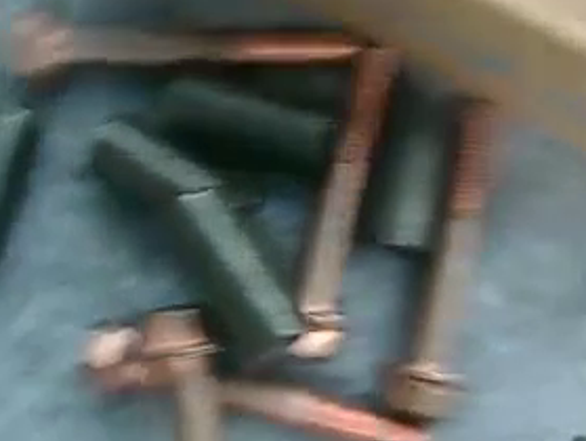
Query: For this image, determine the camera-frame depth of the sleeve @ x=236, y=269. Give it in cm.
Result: 19.6 cm
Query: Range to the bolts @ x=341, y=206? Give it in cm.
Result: 21.2 cm
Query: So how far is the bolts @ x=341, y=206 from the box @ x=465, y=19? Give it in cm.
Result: 4.9 cm
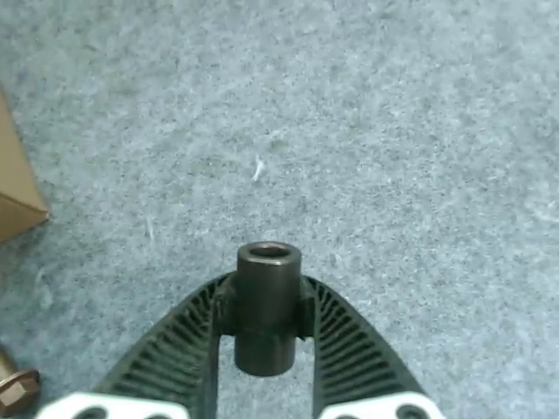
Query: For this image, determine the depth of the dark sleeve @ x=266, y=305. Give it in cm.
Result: 10.9 cm
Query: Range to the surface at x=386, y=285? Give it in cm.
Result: 17.3 cm
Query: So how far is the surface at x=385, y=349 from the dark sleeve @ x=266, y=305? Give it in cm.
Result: 3.4 cm
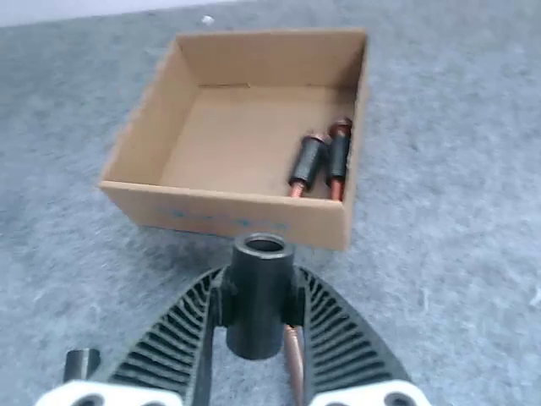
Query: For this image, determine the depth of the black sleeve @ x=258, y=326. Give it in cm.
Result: 11.7 cm
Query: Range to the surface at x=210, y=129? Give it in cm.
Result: 32.0 cm
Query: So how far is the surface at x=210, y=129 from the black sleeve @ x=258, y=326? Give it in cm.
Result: 23.2 cm
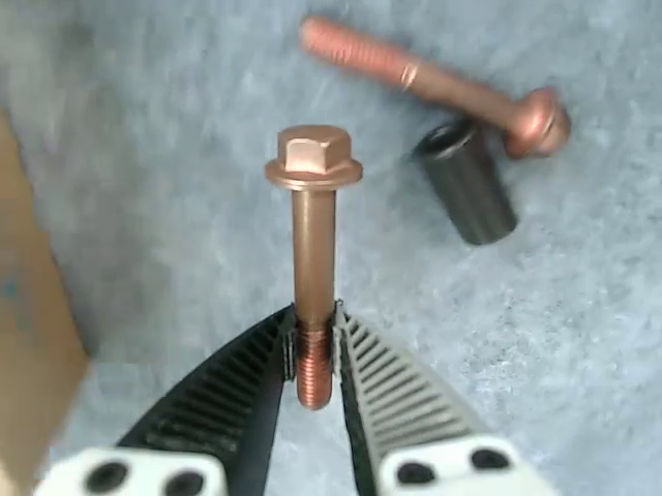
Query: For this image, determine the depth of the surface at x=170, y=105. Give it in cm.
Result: 12.2 cm
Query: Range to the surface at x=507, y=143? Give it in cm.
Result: 13.0 cm
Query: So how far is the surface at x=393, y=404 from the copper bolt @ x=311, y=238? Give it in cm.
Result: 4.0 cm
